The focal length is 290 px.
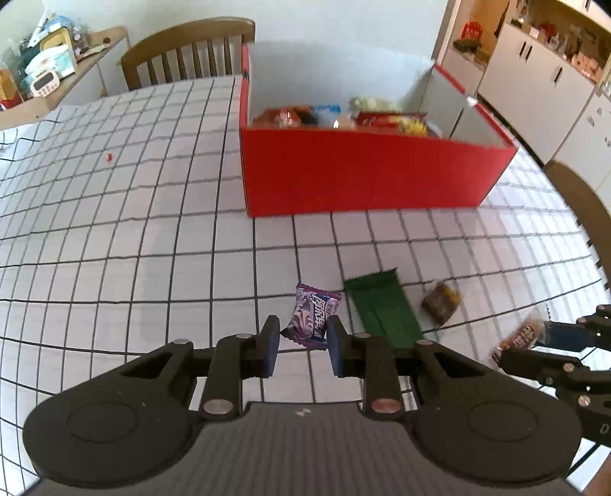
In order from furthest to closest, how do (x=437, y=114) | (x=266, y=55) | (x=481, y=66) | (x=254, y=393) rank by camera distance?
(x=481, y=66), (x=437, y=114), (x=266, y=55), (x=254, y=393)

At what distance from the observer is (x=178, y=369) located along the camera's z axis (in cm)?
7.8

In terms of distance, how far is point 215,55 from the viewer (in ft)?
2.54

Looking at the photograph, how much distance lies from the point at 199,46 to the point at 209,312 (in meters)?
0.92

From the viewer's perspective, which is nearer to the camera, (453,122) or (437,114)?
(453,122)

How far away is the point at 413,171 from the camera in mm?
238

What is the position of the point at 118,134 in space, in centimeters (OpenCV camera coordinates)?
(-28.2, -18.4, 34.3)

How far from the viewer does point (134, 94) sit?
0.41 m

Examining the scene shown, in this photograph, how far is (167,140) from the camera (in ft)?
1.10

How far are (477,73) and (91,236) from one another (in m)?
2.91

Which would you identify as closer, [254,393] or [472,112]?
[254,393]

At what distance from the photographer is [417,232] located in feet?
0.93

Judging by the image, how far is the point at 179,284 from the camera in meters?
0.23

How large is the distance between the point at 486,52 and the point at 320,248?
282.2cm

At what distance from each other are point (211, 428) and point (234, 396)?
0.045 ft

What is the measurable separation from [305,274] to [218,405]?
191 mm

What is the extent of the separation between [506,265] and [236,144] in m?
0.36

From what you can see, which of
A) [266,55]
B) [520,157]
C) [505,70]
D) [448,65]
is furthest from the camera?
[448,65]

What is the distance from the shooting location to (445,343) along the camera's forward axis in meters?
0.22

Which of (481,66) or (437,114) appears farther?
(481,66)

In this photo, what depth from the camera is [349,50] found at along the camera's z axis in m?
0.31

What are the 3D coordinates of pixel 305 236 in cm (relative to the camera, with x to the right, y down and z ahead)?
(0.3, -1.7, 27.0)

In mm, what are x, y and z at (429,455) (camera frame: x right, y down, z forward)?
(25, 40, 42)
